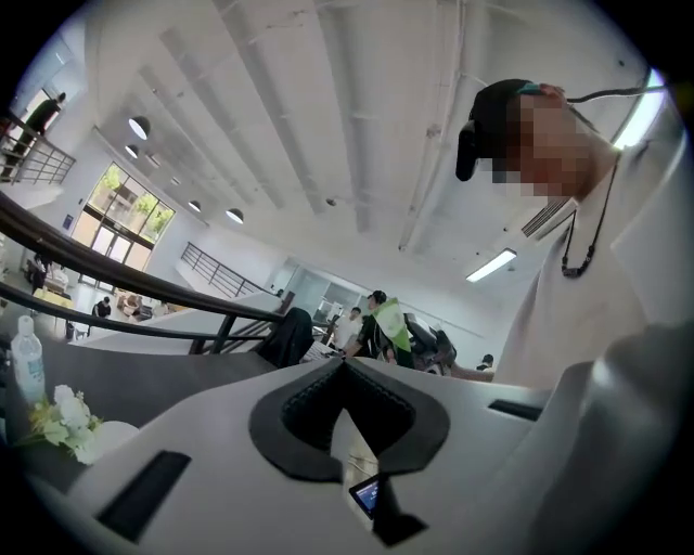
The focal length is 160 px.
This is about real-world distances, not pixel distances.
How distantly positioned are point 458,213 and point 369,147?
5.792 ft

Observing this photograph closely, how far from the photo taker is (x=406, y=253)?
3964 mm

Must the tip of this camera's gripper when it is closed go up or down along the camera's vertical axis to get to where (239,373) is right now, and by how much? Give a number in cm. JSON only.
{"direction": "down", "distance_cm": 42.1}

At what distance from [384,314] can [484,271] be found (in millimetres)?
2894

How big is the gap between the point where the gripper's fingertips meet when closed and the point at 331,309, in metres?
5.36

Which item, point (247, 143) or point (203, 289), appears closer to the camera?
point (247, 143)

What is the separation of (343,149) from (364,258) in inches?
99.43

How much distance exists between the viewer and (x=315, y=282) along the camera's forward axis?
223.67 inches

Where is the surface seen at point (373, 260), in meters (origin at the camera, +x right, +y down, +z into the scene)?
(0.746, -0.416, 4.083)

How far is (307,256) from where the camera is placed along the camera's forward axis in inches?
176.71

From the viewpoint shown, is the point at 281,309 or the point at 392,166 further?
the point at 281,309

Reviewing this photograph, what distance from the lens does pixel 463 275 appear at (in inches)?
131.52

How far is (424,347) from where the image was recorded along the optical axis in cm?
26.6

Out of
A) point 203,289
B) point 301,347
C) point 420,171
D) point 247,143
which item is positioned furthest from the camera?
point 203,289

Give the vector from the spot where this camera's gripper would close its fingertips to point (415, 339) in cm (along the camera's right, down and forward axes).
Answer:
(12.0, 5.9, 15.9)

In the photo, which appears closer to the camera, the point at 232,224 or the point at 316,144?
the point at 316,144

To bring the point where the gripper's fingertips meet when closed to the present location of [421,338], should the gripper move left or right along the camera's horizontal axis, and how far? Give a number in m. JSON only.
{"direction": "right", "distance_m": 0.126}

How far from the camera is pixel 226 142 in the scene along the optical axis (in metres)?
2.62

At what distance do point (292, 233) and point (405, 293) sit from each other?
357.4cm

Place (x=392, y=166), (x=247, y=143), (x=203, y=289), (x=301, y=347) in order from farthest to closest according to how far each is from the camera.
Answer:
(x=203, y=289), (x=247, y=143), (x=392, y=166), (x=301, y=347)

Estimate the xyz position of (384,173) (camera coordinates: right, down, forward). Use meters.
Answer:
(0.684, -1.748, 2.470)

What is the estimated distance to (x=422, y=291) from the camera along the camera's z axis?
3.60m

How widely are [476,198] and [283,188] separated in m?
4.29

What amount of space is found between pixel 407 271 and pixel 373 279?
83.9 cm

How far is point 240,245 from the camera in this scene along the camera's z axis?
4.91 meters

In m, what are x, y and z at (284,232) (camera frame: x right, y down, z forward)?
(-1.811, -1.369, 4.773)

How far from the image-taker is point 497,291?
3.03 meters
